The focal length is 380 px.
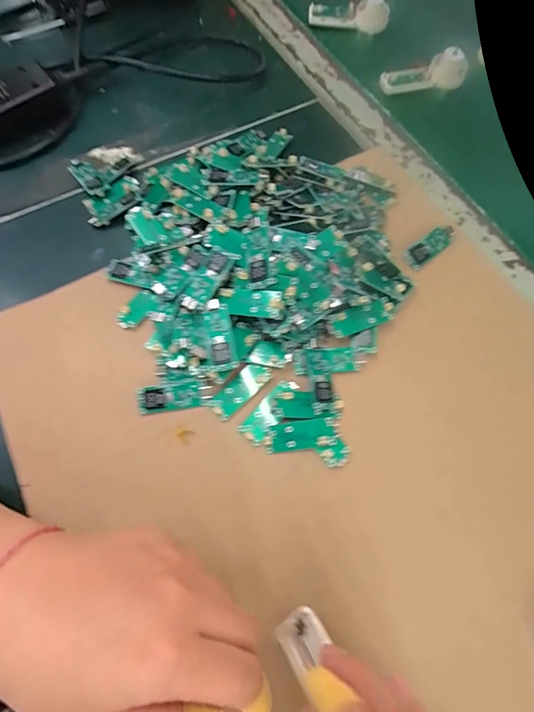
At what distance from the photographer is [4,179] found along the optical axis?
353 mm

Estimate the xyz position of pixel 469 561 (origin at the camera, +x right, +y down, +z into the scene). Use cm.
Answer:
(13.7, 13.9, 26.2)

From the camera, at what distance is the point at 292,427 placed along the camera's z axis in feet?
0.880

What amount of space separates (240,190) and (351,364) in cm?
16.3

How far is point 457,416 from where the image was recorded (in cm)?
29.8

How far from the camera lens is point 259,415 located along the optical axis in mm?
275

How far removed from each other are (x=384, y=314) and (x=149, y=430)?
0.637 feet

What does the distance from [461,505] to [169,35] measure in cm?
56.5

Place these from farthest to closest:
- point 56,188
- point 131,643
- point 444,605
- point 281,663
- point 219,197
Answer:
1. point 56,188
2. point 219,197
3. point 444,605
4. point 281,663
5. point 131,643

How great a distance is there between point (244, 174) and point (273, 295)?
0.365ft

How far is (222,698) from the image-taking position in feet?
0.505

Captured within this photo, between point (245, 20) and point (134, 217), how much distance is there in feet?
1.051

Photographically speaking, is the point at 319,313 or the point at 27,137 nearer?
the point at 319,313

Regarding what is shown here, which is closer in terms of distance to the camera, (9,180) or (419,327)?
(419,327)

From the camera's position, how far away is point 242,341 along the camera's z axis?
281 millimetres

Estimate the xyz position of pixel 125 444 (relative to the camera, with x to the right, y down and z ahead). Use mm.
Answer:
(-99, 61, 268)

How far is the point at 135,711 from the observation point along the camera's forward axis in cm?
15.1

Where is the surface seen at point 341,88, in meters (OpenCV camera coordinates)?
(0.081, -0.292, 0.408)

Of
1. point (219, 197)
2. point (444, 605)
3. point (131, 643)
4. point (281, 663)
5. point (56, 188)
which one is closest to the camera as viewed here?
point (131, 643)

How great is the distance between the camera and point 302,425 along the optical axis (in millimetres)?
268

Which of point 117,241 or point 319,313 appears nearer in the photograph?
point 319,313

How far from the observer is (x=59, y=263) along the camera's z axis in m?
0.324

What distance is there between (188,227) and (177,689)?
11.00 inches
